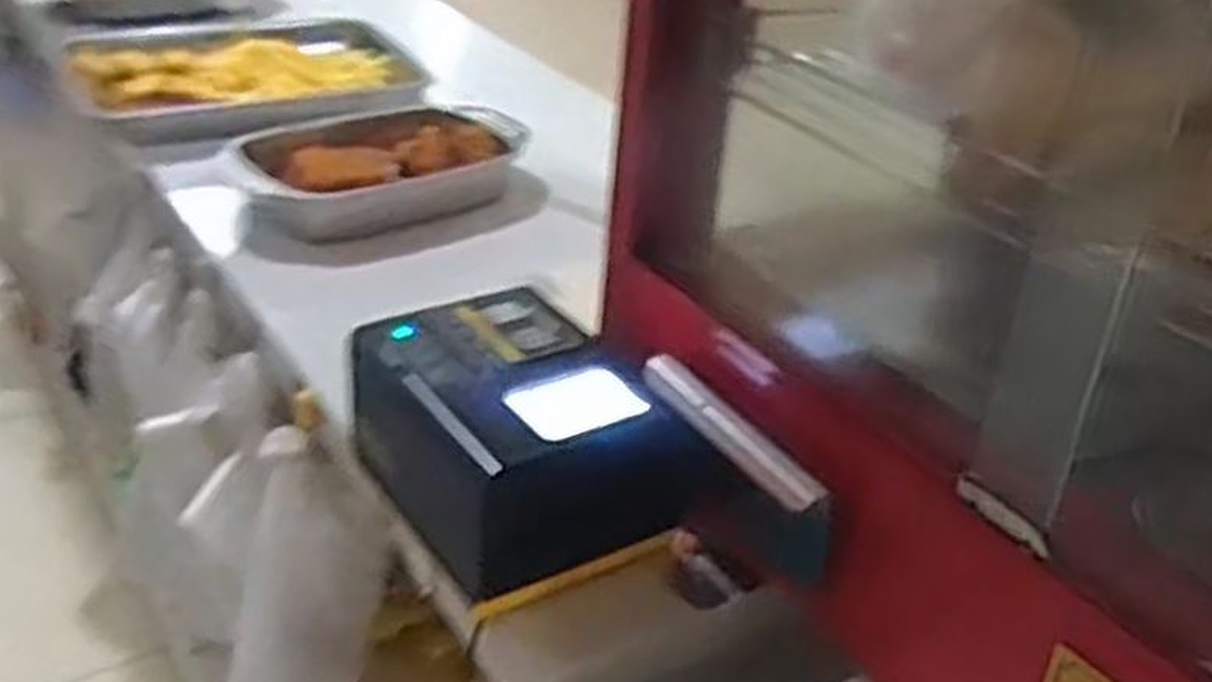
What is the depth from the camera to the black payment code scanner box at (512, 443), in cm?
73.4
